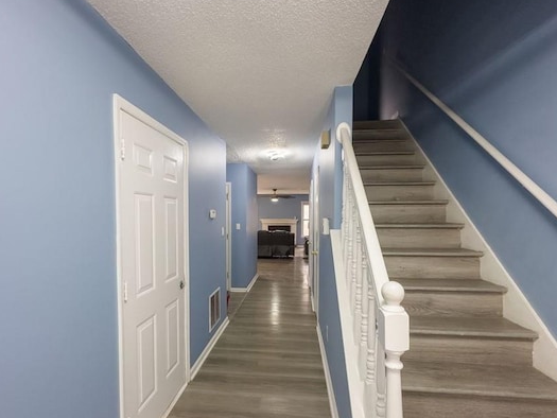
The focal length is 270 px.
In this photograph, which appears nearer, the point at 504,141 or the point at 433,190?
the point at 504,141

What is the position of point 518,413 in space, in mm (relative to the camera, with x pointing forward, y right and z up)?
(1159, 1055, -904)

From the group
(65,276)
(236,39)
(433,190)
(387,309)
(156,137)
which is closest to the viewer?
(387,309)

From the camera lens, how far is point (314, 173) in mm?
4203

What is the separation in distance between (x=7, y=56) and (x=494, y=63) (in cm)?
241

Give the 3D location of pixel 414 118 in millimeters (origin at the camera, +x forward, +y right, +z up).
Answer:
(3068, 1497, 991)

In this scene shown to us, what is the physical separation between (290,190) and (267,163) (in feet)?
18.1

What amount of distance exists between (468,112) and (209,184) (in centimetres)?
235

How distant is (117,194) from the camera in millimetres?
1347

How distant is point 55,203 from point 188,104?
1.55m

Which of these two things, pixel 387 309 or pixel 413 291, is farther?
pixel 413 291

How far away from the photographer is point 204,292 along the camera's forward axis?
8.78ft

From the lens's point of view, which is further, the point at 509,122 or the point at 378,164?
the point at 378,164

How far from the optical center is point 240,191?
16.4ft

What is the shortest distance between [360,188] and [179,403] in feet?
6.77

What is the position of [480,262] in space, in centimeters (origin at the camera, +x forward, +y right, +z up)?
(183, 136, -37)

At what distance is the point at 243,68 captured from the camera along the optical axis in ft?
5.61

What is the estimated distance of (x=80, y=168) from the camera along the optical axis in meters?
1.13

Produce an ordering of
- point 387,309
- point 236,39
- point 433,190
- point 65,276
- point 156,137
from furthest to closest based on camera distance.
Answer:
point 433,190, point 156,137, point 236,39, point 65,276, point 387,309

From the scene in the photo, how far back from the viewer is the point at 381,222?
2230mm

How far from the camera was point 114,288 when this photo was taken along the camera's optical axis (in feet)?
4.32

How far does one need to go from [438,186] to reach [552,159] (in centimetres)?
106

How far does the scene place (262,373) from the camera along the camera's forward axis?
235cm
